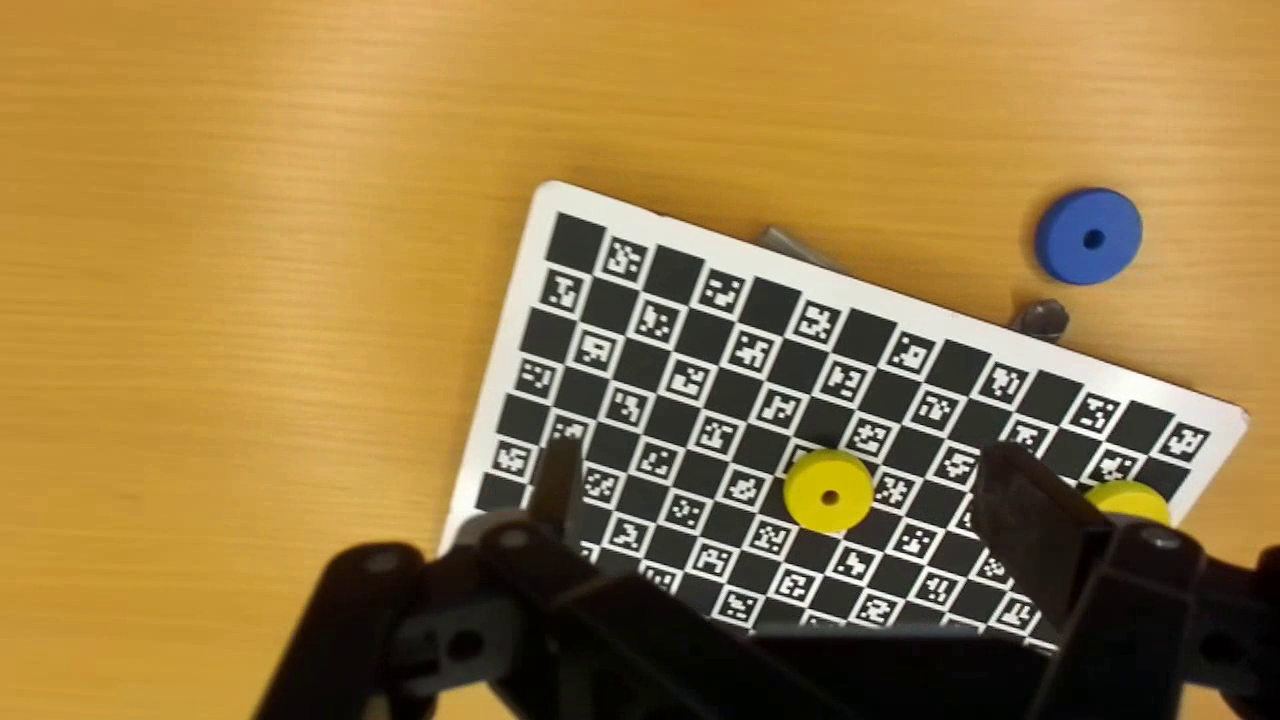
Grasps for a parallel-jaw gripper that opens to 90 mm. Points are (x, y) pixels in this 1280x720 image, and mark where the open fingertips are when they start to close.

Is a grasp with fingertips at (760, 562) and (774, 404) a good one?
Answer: No

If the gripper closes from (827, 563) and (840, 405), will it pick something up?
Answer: Yes

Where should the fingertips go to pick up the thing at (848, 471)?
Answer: [[762, 505], [895, 468]]

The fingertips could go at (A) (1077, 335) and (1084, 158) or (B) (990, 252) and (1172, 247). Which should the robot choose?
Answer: B

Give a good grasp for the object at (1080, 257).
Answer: [[1000, 249], [1164, 239]]

